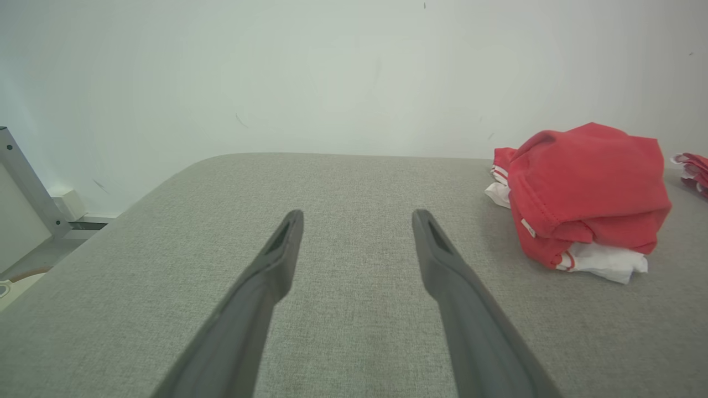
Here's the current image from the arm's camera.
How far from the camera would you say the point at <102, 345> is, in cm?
18.7
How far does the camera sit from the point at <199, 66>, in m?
0.564
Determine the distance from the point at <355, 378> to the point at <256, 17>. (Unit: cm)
63.9
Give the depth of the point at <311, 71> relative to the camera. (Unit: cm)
56.4
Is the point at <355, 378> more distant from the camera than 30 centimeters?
No
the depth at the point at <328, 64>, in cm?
55.7
